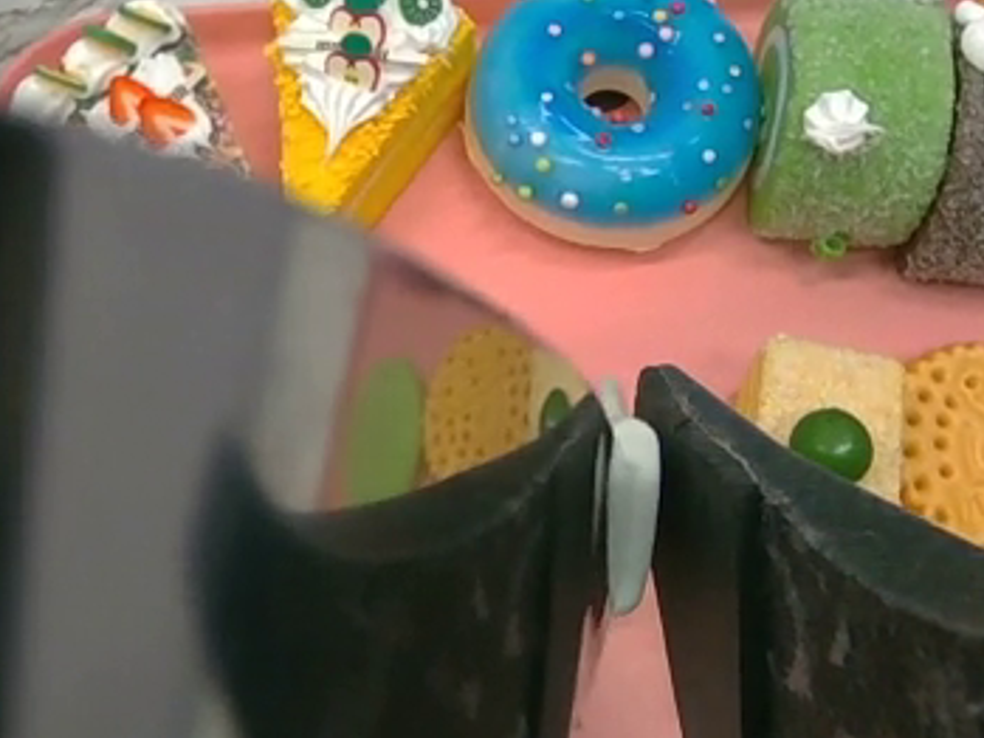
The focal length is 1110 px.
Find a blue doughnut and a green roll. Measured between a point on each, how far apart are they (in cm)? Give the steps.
Blue doughnut: at (596, 32), depth ≈ 25.4 cm
Green roll: at (861, 74), depth ≈ 22.6 cm
Offset in the image plane ≈ 5.3 cm
Depth offset = 25.4 − 22.6 = 2.8 cm
Distance = √(offset in the image plane² + depth offset²) = √(5.3² + 2.8²) = 6.0 cm
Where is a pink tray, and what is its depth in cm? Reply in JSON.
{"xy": [697, 302], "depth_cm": 25.5}
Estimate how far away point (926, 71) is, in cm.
22.6
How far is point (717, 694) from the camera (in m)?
0.105
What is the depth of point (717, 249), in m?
0.260
